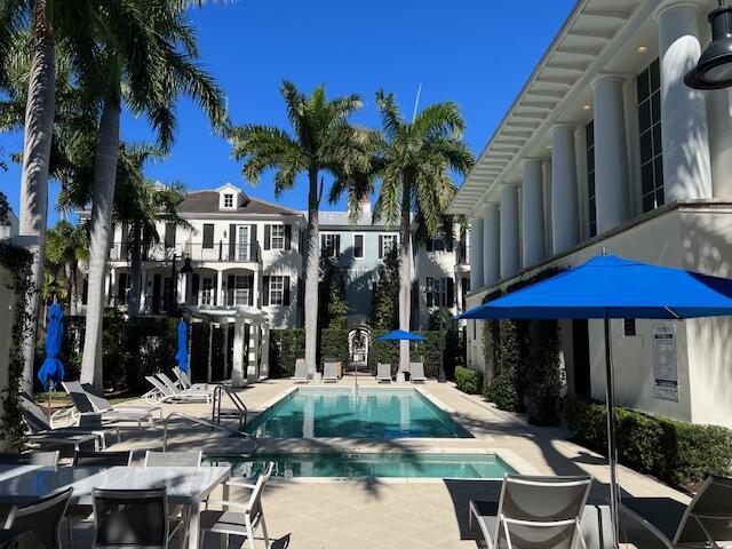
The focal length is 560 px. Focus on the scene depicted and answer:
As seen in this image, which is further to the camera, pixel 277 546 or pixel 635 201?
pixel 635 201

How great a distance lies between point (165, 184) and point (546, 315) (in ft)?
88.6

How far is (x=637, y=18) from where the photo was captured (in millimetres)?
9695

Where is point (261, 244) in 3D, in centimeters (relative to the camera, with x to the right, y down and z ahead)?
(-633, -183, 3375)

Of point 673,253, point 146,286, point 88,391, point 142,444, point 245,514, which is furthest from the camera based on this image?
point 146,286

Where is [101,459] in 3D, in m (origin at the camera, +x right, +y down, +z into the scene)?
(-2.81, 1.96, 5.92)

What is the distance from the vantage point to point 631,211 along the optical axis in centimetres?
1093

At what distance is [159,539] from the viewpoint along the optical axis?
153 inches

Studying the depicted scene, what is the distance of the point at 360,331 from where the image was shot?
134 ft

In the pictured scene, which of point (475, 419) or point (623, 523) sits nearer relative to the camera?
point (623, 523)

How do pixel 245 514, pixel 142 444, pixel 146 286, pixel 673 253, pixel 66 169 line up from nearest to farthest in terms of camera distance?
pixel 245 514 < pixel 673 253 < pixel 142 444 < pixel 66 169 < pixel 146 286

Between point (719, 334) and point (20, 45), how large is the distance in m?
17.6

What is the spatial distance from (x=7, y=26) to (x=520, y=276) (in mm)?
14393

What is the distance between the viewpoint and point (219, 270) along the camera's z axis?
3259 centimetres

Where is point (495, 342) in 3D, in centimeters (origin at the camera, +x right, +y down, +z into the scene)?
(396, 208, 1705)

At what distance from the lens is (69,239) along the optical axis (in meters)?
31.0

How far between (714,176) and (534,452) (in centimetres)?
535

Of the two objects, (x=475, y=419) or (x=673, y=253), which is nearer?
(x=673, y=253)

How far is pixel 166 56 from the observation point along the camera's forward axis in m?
16.2

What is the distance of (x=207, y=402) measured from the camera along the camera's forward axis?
55.8ft

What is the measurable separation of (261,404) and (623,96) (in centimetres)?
1223

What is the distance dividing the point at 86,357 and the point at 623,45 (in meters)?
14.5

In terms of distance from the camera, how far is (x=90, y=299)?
1541cm
